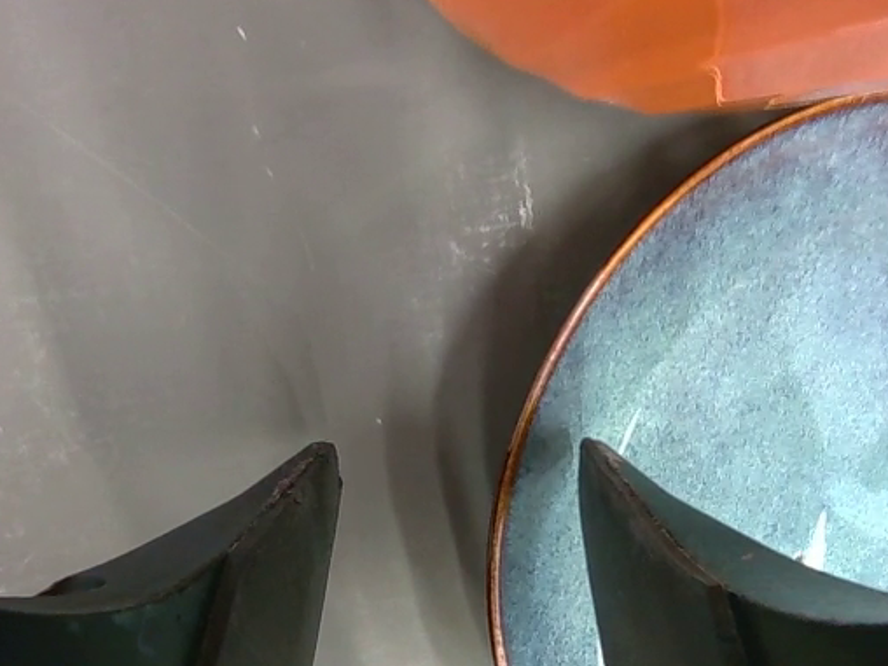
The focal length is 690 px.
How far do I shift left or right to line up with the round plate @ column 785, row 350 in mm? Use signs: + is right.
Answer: 85
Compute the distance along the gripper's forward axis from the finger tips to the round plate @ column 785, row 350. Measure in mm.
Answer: 36
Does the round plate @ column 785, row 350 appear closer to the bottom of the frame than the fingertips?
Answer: no
